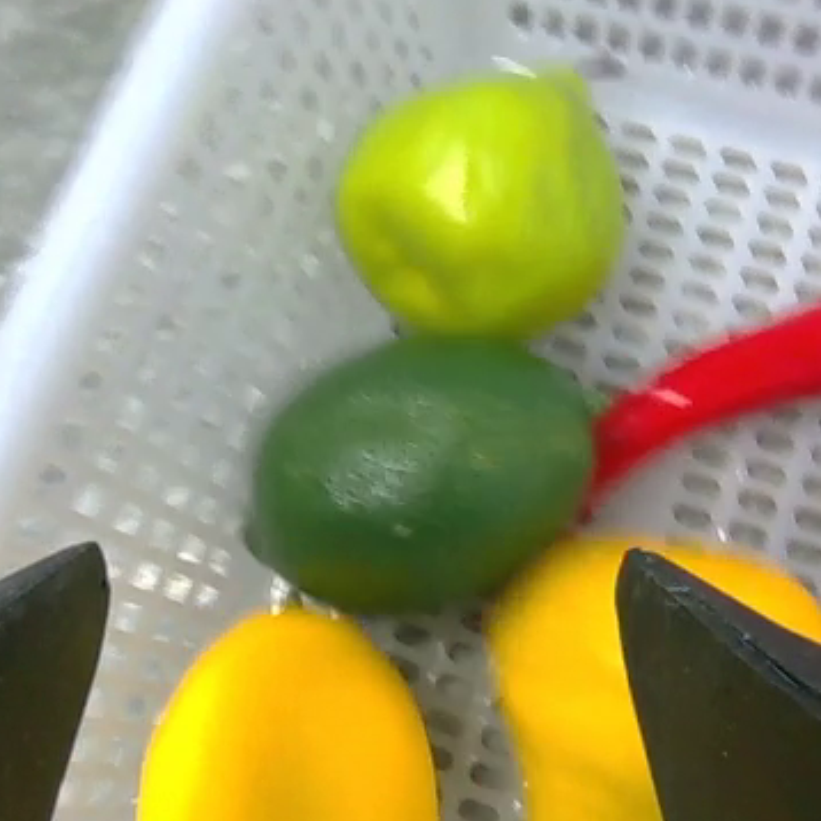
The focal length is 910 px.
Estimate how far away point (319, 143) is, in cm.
23.1
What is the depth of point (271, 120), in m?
0.211
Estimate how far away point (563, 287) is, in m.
0.228
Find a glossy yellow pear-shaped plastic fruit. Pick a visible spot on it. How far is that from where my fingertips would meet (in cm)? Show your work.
Where the fingertips would meet: pixel (356, 574), depth ≈ 14.9 cm
Glossy yellow pear-shaped plastic fruit: pixel (480, 216), depth ≈ 21.5 cm
Forward = object depth − fingertip depth = 21.5 − 14.9 = 6.6 cm
Right of the fingertips ≈ 2.7 cm
Down from the fingertips ≈ -7.7 cm
Total distance = √(forward² + right² + down²) = √(6.6² + 2.7² + (-7.7)²) = 10.5 cm
